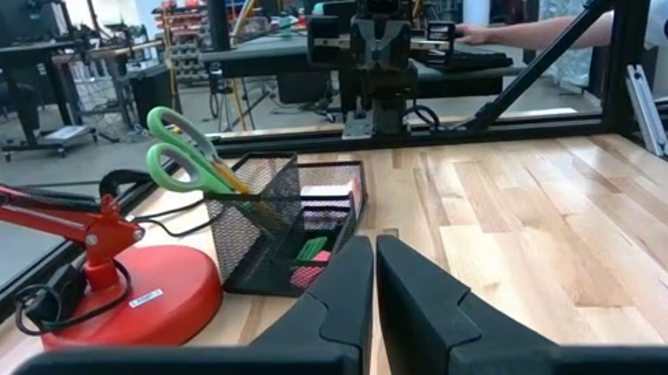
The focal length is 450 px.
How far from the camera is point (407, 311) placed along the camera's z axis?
2.96 inches

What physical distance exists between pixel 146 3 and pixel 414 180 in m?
4.310

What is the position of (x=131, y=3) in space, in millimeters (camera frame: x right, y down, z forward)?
(-1879, -1706, 4042)

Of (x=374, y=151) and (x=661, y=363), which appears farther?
(x=374, y=151)

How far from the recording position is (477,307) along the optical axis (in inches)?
2.72

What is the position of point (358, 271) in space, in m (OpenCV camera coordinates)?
(0.004, 0.016, 0.084)

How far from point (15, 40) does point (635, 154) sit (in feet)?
13.607

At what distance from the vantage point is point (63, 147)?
3.090 m

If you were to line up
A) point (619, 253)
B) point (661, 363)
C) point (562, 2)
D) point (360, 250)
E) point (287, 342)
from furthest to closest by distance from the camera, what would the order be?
point (562, 2) > point (619, 253) > point (360, 250) > point (287, 342) > point (661, 363)

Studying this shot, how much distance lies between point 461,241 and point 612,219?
0.540 feet

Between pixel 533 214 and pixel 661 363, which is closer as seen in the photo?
pixel 661 363

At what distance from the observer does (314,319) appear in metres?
0.065

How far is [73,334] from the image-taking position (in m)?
0.356

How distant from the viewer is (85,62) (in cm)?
357.5

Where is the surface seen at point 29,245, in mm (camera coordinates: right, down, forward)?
(-1360, 258, 1972)

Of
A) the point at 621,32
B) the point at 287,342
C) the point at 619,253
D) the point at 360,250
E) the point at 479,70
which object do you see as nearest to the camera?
the point at 287,342

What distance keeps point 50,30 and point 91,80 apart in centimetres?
48.3

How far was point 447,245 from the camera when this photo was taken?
45.9cm

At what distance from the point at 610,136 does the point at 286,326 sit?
2.435ft

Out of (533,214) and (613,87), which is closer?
(533,214)

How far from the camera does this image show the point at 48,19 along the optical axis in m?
3.563

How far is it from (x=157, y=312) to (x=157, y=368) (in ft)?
1.225

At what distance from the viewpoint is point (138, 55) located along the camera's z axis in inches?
146.65
